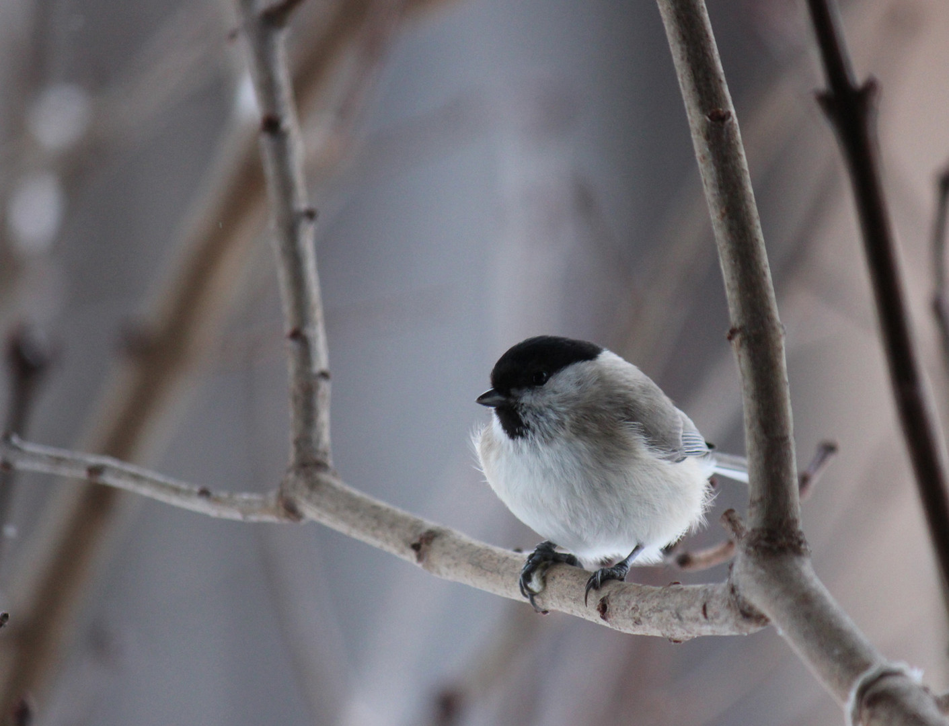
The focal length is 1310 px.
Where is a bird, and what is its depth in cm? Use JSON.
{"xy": [592, 458], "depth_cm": 31.8}
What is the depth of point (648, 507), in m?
0.319
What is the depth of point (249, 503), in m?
0.277
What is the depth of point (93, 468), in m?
0.267
